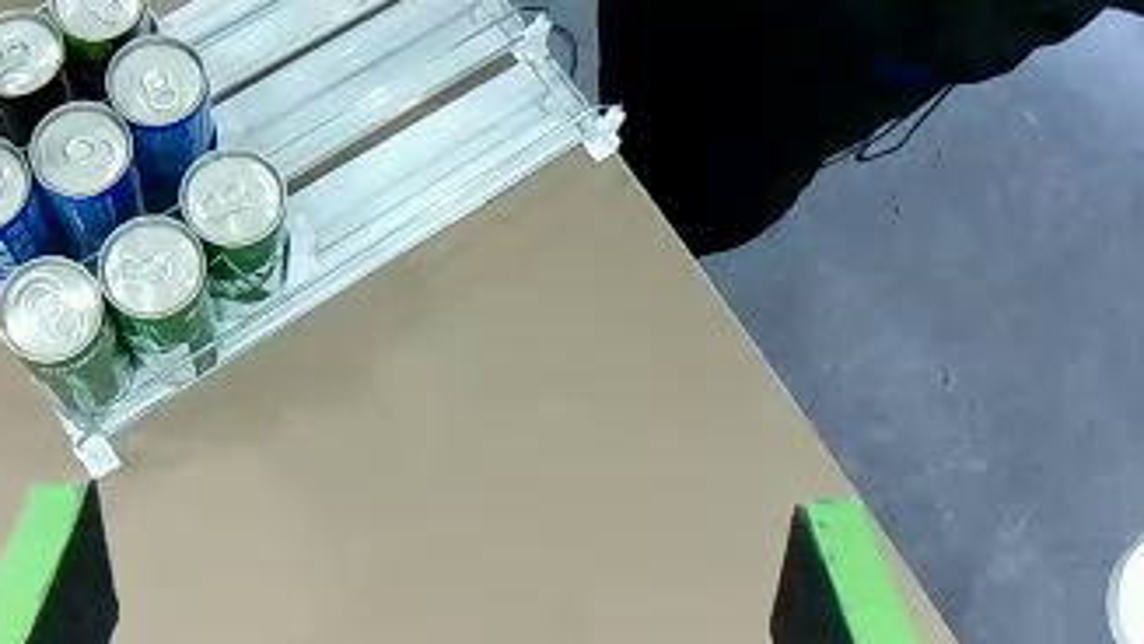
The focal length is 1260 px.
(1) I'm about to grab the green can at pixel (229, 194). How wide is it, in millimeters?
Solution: 44mm
